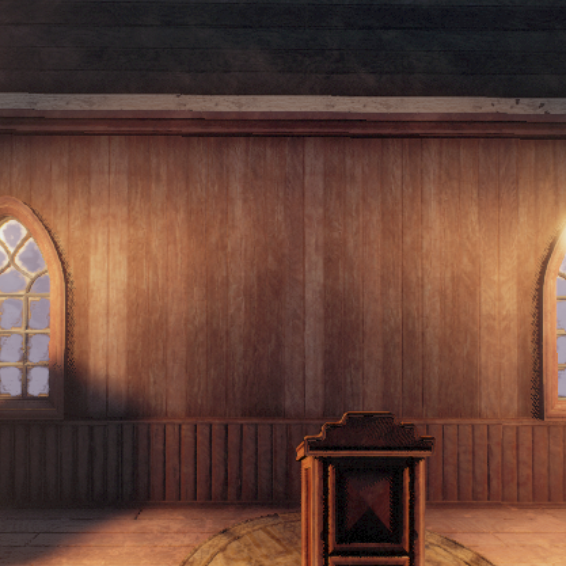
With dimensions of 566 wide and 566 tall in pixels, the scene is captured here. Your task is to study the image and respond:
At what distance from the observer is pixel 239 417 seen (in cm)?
431

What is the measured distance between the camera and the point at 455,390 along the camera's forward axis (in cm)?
450

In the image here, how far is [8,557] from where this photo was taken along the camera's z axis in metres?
3.09

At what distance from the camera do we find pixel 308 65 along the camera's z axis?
15.6ft

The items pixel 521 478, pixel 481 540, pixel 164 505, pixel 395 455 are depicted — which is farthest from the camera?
pixel 521 478

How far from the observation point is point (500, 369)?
14.9 ft

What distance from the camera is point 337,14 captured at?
15.9 ft

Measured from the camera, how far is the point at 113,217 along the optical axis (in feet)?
14.5

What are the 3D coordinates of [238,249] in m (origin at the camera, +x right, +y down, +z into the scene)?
(-0.47, -0.33, 4.48)

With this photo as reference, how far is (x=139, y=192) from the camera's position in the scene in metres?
4.46

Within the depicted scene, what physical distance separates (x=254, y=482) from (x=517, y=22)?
552cm

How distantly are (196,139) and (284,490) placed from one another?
3694mm

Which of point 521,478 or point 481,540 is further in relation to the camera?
point 521,478

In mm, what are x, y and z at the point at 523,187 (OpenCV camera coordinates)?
(2469, -961, 4757)

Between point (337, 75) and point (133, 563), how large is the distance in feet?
16.1

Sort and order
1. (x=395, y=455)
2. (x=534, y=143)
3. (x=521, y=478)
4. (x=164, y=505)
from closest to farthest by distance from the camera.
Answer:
(x=395, y=455)
(x=164, y=505)
(x=521, y=478)
(x=534, y=143)

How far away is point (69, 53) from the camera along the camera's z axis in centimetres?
459

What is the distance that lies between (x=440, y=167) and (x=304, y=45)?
6.26ft

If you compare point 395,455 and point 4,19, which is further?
point 4,19

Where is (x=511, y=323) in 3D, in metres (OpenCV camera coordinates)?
(2.33, 0.44, 4.61)

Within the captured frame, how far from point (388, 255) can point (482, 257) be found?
97cm

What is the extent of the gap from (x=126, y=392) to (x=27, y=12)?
409cm

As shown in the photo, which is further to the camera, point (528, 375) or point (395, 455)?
point (528, 375)
